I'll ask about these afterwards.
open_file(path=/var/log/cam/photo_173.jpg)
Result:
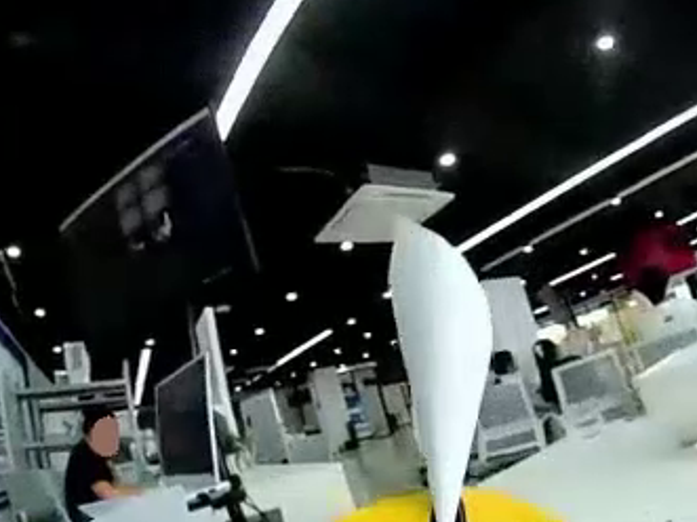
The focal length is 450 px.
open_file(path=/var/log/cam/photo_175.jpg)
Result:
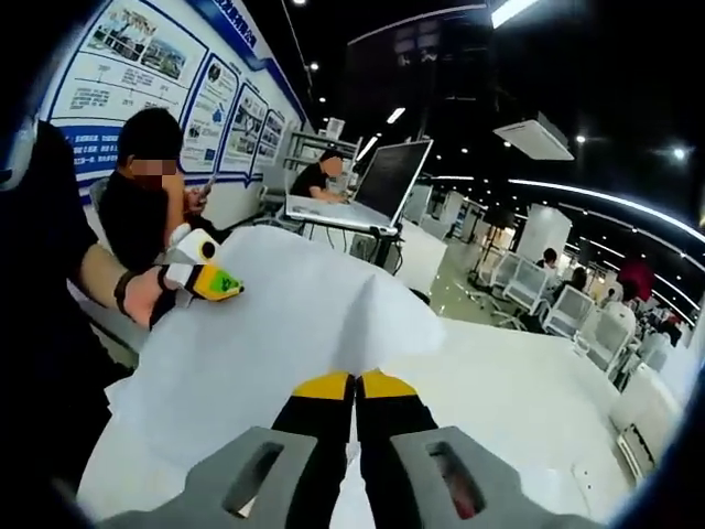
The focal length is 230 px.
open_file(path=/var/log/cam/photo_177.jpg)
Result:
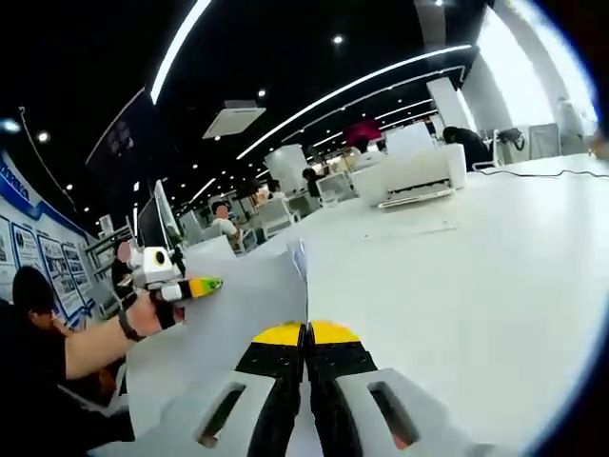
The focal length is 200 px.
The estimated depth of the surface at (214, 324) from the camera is 24 centimetres.
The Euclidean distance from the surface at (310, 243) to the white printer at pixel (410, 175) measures 40 centimetres.
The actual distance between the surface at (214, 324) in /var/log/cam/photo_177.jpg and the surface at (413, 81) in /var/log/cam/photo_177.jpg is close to 586 centimetres.
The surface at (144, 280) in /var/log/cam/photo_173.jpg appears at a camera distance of 90 centimetres.
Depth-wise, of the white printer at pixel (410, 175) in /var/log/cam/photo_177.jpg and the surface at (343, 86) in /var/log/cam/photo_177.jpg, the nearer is the white printer at pixel (410, 175) in /var/log/cam/photo_177.jpg.
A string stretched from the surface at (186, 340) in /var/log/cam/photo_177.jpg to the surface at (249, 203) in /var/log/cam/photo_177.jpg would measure 486 centimetres.
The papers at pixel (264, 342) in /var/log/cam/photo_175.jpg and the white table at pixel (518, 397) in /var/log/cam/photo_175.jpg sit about 41 centimetres from each other.
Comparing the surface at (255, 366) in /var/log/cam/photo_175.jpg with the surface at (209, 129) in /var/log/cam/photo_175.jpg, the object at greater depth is the surface at (209, 129) in /var/log/cam/photo_175.jpg.
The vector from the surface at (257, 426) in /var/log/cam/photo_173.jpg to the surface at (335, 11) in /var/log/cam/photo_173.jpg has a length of 342 centimetres.
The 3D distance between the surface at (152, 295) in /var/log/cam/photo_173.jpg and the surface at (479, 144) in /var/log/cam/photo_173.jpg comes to 310 centimetres.
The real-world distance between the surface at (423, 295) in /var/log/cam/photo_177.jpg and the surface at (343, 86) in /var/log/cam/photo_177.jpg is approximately 432 centimetres.
